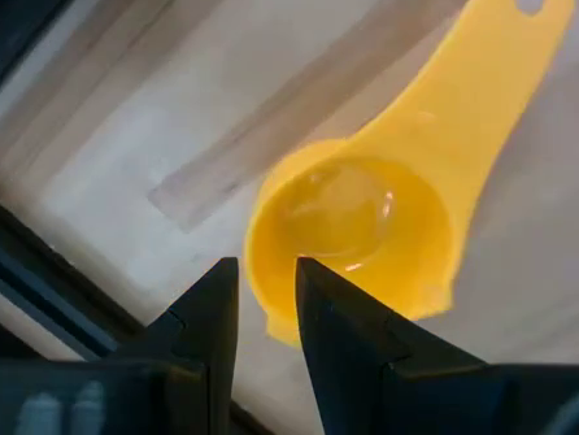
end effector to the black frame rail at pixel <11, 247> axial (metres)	0.060
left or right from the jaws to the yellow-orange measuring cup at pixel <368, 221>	right
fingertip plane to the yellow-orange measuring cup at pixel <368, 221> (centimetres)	5.9
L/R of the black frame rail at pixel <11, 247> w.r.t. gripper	left
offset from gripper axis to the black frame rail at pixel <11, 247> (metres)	left 0.102, down 0.020
